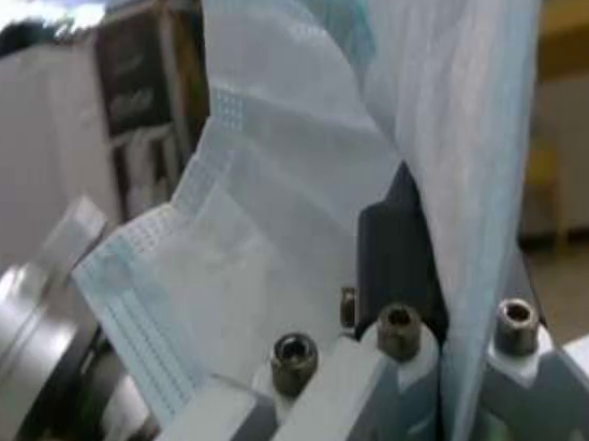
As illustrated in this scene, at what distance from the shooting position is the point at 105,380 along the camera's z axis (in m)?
0.408

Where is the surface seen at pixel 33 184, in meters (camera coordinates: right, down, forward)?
(-1.127, -0.124, 2.495)

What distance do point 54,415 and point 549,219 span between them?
86.72 inches

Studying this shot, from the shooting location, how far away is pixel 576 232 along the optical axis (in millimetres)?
2154

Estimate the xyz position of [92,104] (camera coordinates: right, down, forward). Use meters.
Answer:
(-0.947, -0.420, 2.662)

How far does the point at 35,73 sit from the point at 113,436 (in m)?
2.311

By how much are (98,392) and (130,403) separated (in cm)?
2.6

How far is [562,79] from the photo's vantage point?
212.8 cm

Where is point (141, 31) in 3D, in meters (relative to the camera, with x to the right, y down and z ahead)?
(-0.970, -0.920, 3.534)

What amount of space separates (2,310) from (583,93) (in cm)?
227.6

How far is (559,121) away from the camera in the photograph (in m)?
2.149

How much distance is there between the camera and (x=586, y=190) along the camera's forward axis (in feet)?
6.955

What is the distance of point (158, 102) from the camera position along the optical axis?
138.96 inches

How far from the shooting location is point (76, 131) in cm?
254.5

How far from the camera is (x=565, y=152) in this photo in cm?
214.0

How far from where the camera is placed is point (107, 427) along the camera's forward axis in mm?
401
